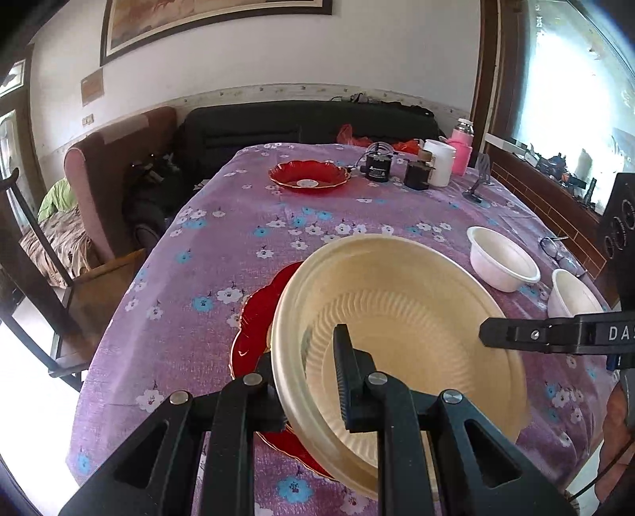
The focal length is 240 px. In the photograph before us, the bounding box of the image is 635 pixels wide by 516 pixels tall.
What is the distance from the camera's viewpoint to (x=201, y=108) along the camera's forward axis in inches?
51.60

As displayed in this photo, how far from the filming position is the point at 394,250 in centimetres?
14.8

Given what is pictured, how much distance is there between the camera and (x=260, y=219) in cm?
36.6

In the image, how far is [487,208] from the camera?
1.601 feet

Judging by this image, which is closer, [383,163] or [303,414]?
[303,414]

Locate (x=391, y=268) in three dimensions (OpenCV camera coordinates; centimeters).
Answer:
(4.8, 0.1, 15.1)

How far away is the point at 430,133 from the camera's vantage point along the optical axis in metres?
1.395

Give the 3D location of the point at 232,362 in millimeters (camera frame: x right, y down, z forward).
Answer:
(-57, 64, 150)

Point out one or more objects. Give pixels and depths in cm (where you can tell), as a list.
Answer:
- white container [439,163]: 50.2 cm
- chair [34,281]
- cream ribbed plate [413,314]: 15.3 cm
- pink bottle [460,149]: 58.0 cm

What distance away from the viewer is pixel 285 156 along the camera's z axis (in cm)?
62.3

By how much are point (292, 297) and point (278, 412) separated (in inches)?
1.88

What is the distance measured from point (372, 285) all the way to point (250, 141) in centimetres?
156.2

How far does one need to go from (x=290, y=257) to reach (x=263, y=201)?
158 mm

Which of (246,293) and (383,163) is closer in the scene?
(246,293)

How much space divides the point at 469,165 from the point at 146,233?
221.2 cm

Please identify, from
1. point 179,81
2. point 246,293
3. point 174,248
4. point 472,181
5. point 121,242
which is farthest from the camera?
point 179,81

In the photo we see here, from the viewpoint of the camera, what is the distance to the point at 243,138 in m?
1.375

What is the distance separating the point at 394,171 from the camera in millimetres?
585
